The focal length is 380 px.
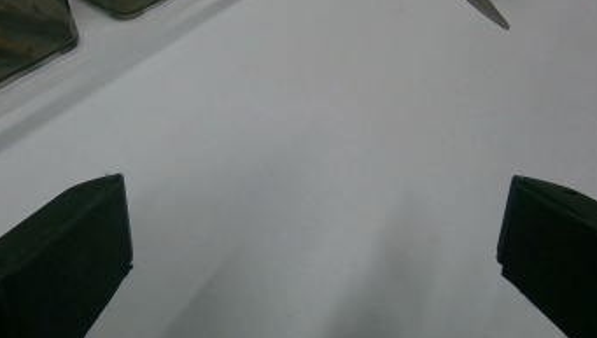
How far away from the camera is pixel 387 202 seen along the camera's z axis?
0.502 feet

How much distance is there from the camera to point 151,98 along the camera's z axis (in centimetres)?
16.8

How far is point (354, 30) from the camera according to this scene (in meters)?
0.223

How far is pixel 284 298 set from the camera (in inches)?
4.87

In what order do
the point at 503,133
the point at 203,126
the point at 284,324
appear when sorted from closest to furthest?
the point at 284,324 → the point at 203,126 → the point at 503,133

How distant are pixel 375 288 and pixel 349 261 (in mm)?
12

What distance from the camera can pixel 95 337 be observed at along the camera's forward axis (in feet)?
0.355

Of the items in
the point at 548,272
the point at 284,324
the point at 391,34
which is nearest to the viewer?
the point at 548,272

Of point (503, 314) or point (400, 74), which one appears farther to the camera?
point (400, 74)

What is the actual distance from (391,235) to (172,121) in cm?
10.1

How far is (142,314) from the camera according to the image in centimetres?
11.4

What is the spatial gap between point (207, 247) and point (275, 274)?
0.025m

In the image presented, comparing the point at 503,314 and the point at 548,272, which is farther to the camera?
the point at 503,314

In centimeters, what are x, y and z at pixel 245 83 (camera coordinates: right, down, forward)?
(-2.6, -4.2, 18.3)

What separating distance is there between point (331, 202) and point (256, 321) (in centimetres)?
5.3

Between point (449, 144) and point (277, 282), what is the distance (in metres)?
0.104

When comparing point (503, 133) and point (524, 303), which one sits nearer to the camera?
point (524, 303)

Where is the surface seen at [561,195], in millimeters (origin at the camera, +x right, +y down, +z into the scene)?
(52, 5, 78)

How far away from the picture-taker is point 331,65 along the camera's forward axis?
0.200 metres

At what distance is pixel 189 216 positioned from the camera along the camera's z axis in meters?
0.136

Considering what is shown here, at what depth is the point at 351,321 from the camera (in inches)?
4.83

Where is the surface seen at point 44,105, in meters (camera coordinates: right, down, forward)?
(-0.109, -0.027, 0.157)

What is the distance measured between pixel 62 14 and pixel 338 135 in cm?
13.9
